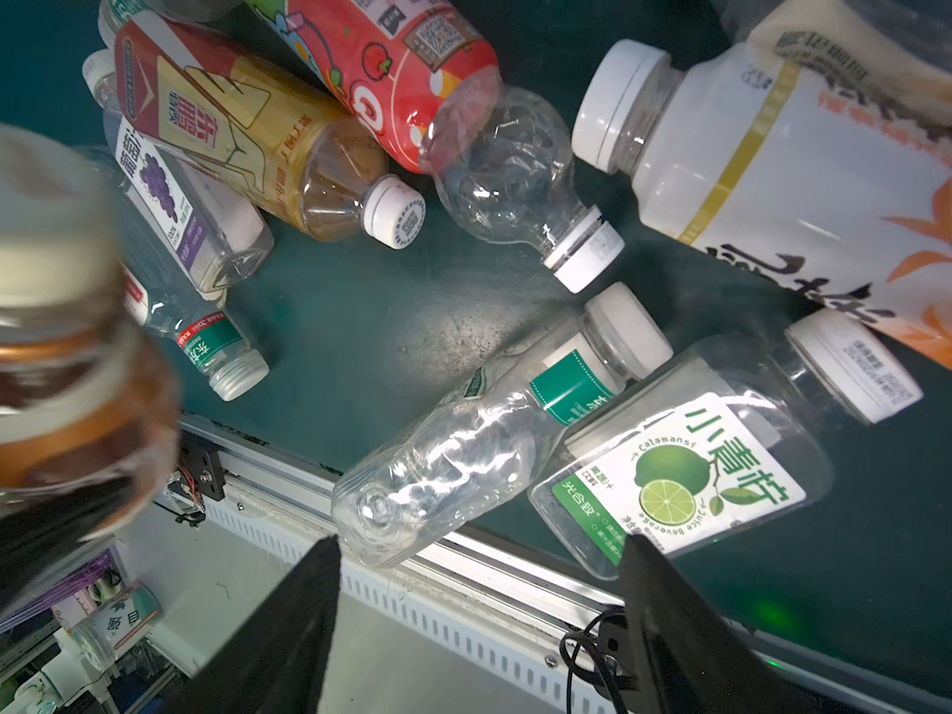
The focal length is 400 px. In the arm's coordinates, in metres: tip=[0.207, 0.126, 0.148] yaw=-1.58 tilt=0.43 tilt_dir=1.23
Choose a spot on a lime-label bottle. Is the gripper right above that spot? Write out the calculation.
Lime-label bottle: pixel (686, 470)
Where the gripper would land: (561, 392)
Error right in the image ≈ 0.055 m
Error up in the image ≈ -0.028 m
Image right, in the arm's axes = (cos(yaw), sin(yaw)) = (cos(-1.58), sin(-1.58)) = (-0.009, -1.000)
Image up, in the arm's axes = (-sin(yaw), cos(yaw)) = (1.000, -0.009)
Move = error right × image right + error up × image up = 0.055 × (-0.009, -1.000) + (-0.028) × (1.000, -0.009) = (-0.028, -0.055) m
Goal = tip + move = (0.207, 0.126) + (-0.028, -0.055) = (0.179, 0.071) m
Distance to move = √((-0.028)² + (-0.055)²) = 0.062 m
Lined up (within 0.02 m)? 0.062 ≥ 0.02, so no
